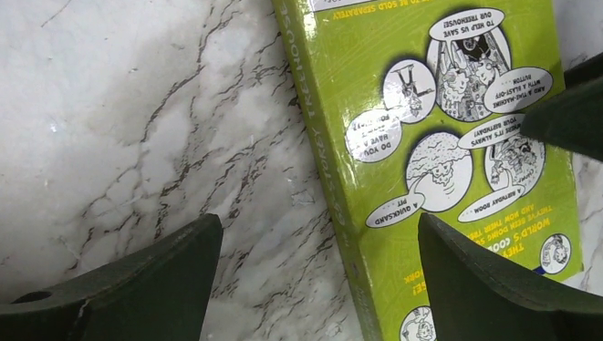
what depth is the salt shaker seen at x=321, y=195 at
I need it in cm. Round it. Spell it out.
Not in frame.
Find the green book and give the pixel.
x=421, y=131
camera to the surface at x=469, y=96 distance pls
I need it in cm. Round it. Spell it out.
Eighteen centimetres.
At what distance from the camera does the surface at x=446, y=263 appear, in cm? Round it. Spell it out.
Eleven centimetres.
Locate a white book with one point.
No white book in this image.
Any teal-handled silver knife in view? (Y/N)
N.
